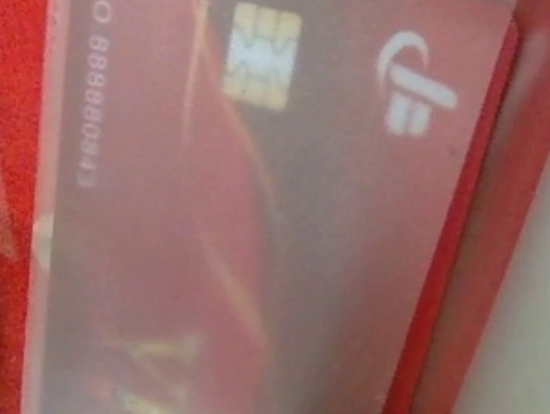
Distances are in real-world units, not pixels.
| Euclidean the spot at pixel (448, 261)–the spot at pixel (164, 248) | 4 centimetres. |
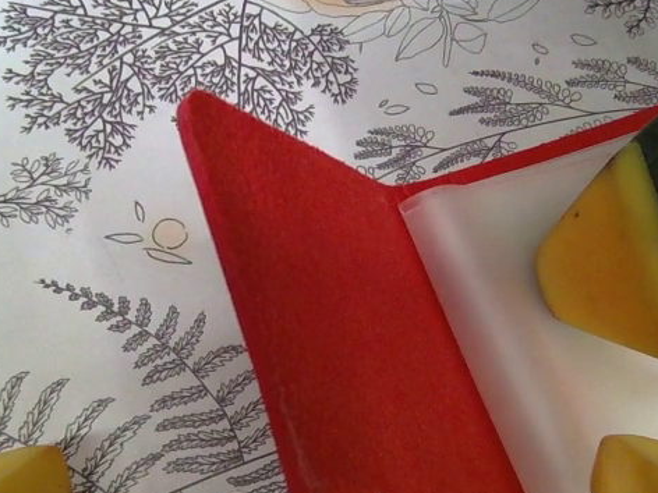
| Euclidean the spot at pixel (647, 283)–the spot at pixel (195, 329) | 8 centimetres. |
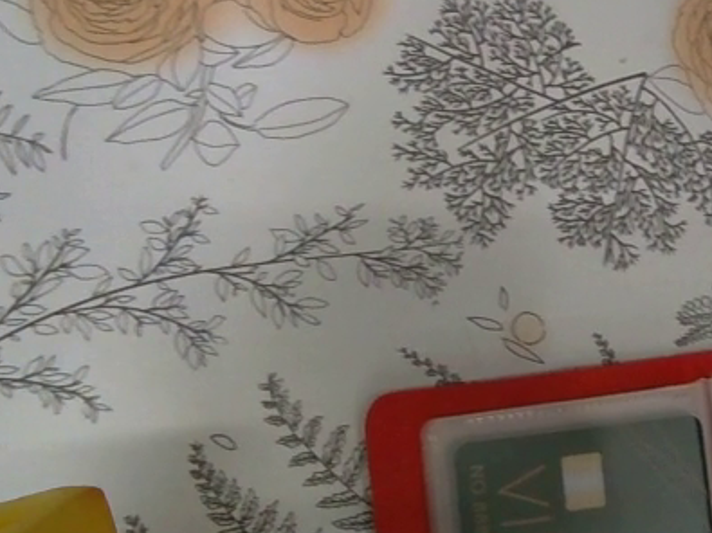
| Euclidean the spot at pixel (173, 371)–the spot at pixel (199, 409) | 1 centimetre. |
